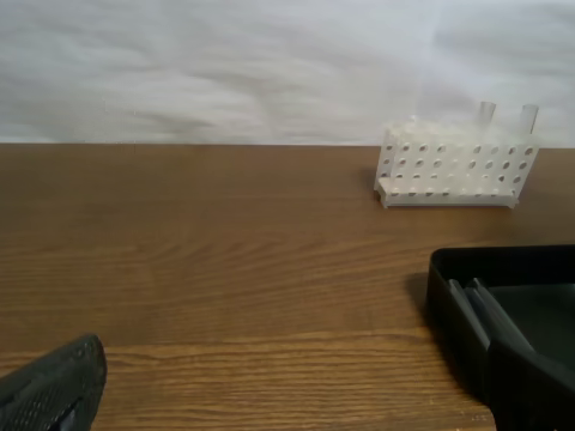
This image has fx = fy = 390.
Side of the white perforated rack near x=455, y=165 with respect to the end effector: left or right?
=> right
Going 51 cm along the direction the fingers point: short of the white perforated rack still?
=> no
